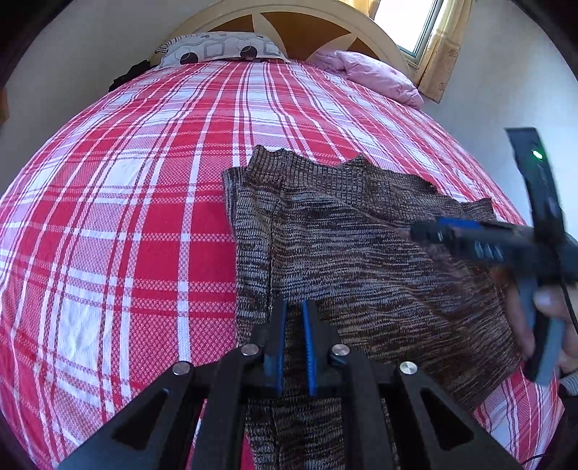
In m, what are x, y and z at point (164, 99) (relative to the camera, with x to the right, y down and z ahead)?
(-0.251, -0.297, 0.316)

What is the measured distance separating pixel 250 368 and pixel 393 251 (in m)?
0.13

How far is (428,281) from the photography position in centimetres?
14.9

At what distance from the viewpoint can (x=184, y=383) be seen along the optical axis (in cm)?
5.5

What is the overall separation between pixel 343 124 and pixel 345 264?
0.34 m

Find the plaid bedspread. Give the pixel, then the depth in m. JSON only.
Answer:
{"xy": [144, 173], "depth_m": 0.176}

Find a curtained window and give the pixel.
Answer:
(426, 21)

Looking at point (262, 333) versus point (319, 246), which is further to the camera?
point (319, 246)

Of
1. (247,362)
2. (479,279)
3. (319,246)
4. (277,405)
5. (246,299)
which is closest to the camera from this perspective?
(247,362)

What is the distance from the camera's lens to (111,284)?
0.372ft

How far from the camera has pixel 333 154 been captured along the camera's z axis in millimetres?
251

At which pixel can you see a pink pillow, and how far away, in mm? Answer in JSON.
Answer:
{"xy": [368, 73], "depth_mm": 766}

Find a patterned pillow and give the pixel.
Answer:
(220,49)

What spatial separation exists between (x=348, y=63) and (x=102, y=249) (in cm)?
117.9

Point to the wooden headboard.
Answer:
(285, 18)

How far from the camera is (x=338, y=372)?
2.71 inches

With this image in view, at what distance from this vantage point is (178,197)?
16.8cm

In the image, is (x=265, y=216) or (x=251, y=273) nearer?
(x=251, y=273)

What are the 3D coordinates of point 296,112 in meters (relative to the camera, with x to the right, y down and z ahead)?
(0.011, -0.247, 0.350)

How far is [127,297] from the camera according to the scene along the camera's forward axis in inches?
4.44

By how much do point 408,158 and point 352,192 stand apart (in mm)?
262

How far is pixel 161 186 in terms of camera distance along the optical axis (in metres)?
0.17

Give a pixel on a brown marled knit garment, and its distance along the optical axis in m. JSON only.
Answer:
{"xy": [346, 246], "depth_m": 0.150}
